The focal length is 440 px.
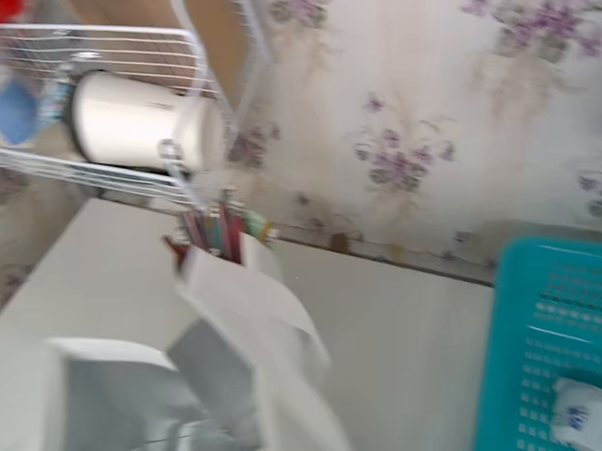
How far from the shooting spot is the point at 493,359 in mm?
385

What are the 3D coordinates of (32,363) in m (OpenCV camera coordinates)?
(-0.352, 0.168, 0.555)

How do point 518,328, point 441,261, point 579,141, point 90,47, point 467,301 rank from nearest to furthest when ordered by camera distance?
point 90,47
point 579,141
point 518,328
point 467,301
point 441,261

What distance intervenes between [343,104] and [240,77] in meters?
0.12

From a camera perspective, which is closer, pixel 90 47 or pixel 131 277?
pixel 90 47

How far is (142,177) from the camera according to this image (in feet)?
1.26

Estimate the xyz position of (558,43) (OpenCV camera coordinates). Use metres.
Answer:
(0.217, -0.144, 0.395)

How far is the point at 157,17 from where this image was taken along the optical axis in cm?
35.5

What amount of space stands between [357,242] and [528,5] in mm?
338

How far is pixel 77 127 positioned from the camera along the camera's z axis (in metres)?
0.38

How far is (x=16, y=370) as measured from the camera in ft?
1.81

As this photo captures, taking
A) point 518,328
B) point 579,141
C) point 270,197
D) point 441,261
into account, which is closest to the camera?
point 579,141

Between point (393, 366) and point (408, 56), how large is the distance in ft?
1.00

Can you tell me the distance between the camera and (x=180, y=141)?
37.0cm

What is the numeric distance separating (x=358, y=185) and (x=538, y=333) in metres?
0.26

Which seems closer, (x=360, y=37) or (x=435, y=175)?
(x=360, y=37)

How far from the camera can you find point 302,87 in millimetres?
510

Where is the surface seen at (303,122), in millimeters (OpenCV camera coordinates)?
(2, -116, 542)

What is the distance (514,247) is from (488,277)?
0.13 m

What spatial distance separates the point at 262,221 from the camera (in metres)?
0.46

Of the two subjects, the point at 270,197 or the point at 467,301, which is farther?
the point at 270,197

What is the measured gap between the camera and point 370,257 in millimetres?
616

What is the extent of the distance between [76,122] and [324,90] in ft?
0.85
